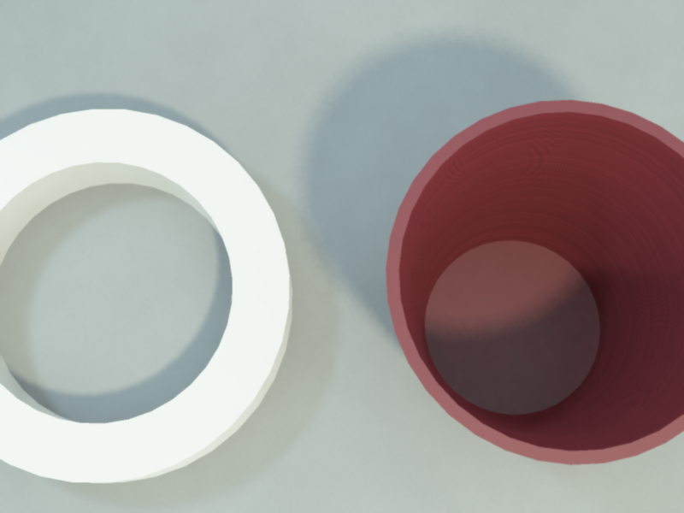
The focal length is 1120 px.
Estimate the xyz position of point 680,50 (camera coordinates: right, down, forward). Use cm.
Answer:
(10.9, -6.6, 36.2)

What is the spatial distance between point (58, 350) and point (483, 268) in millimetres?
132

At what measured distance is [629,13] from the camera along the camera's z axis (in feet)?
1.197

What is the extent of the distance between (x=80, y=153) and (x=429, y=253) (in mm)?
107

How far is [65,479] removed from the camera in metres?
0.312

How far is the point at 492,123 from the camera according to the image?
0.263 m

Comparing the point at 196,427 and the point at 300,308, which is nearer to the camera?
the point at 196,427

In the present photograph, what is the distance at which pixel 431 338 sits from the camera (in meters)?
0.340

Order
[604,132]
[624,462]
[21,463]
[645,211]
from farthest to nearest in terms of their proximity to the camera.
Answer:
[624,462], [21,463], [645,211], [604,132]

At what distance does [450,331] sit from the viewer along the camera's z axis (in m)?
0.340

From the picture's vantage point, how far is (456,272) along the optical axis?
34.4 centimetres

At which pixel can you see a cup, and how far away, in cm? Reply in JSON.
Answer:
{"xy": [548, 281], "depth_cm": 34.3}

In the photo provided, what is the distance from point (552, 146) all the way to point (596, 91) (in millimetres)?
86

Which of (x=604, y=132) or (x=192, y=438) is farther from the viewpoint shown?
(x=192, y=438)

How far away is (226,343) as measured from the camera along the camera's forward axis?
0.319m

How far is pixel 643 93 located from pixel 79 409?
0.663 feet

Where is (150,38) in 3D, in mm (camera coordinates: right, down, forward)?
(-62, -70, 362)

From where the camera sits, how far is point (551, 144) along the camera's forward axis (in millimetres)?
281
